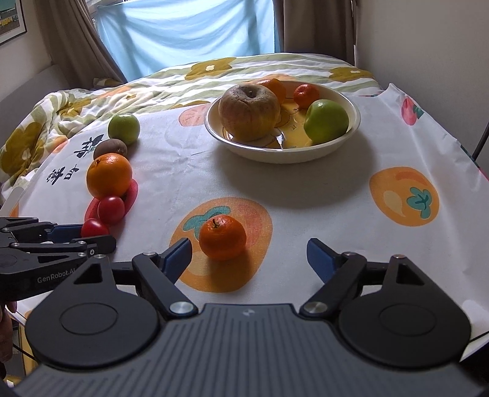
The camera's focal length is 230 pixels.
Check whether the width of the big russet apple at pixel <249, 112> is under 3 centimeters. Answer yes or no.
No.
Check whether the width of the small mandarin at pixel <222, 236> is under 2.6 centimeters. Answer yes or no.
No.
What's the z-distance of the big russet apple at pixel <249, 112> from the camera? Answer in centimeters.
It's 23.5 centimeters away.
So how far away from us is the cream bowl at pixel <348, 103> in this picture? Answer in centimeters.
Looks like 27.6 centimeters.
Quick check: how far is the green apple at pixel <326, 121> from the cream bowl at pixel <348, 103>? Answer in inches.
It comes to 3.2 inches.
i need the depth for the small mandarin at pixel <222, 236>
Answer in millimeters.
I'd estimate 165 millimeters.
